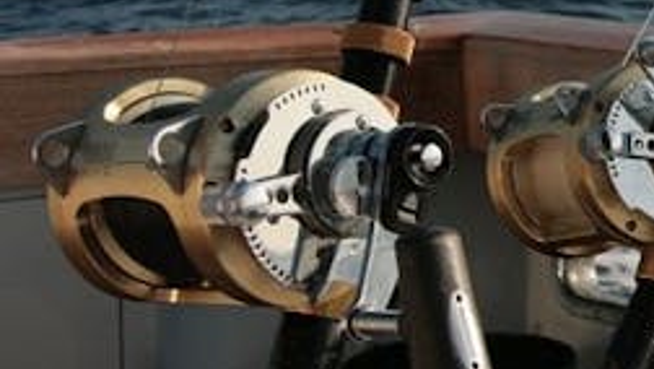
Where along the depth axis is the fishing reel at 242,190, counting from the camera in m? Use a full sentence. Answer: The distance between the lens and the fishing reel at 242,190 is 1.22 meters.
